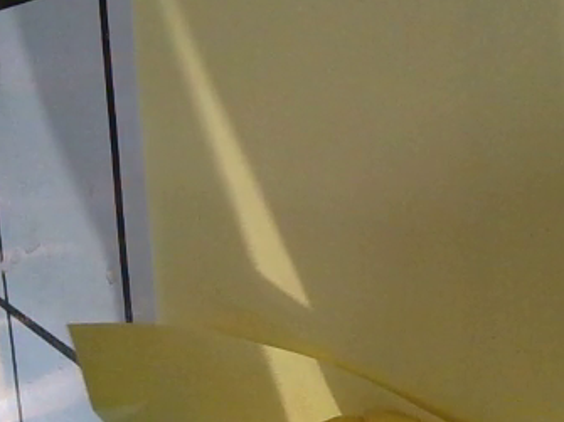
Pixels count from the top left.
- 3D distance between the folded layers near (383, 83) and the spot at pixel (86, 78) (mm): 96
- straight-line distance the spot at pixel (258, 182) to the spot at pixel (457, 211) (mm): 40
- camera depth of the spot at pixel (140, 200) (mm): 146
